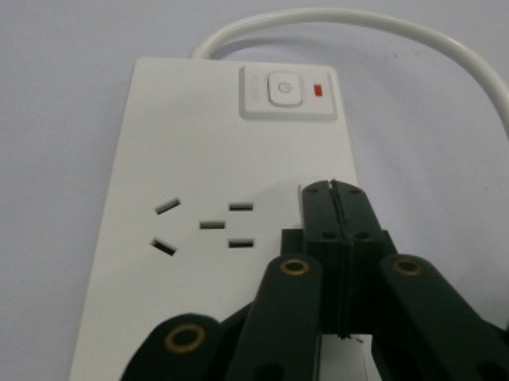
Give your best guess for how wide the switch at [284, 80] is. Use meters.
0.013 m
